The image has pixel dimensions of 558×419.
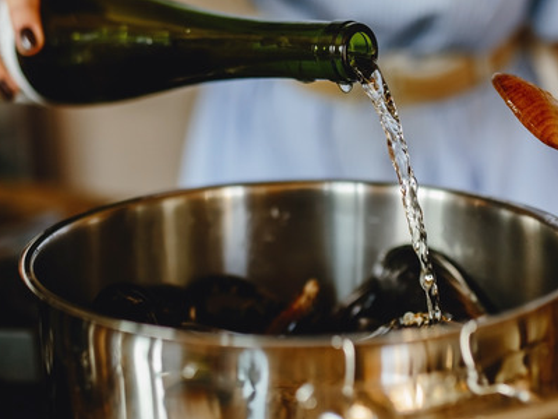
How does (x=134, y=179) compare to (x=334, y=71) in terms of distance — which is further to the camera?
(x=134, y=179)

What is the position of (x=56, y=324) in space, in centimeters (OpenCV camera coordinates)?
(-10, 5, 42)

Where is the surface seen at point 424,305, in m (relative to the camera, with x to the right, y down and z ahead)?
(0.08, 0.05, 0.53)

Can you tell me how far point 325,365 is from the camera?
36cm

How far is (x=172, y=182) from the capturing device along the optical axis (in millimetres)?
3301

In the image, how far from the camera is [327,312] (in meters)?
0.61

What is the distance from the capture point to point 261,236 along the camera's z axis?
63cm

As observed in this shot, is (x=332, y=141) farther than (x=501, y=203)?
Yes

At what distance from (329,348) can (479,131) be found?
2.52 ft

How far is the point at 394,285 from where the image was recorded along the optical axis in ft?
1.81

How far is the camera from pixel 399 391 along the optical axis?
0.37 m

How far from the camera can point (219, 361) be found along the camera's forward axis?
14.6 inches

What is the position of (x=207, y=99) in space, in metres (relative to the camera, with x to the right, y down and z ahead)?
(-0.09, -0.14, 1.19)

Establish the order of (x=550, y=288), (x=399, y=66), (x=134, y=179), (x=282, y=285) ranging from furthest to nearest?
1. (x=134, y=179)
2. (x=399, y=66)
3. (x=282, y=285)
4. (x=550, y=288)

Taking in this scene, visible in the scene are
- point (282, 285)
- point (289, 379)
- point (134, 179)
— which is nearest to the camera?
point (289, 379)

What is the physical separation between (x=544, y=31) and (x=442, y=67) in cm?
13

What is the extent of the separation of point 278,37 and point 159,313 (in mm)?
212

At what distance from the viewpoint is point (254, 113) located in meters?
1.12

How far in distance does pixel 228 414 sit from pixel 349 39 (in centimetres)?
26

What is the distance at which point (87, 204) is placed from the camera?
3.70 feet

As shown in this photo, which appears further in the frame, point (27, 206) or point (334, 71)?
point (27, 206)

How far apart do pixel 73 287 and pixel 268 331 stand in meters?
0.12

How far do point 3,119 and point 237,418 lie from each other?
102 inches
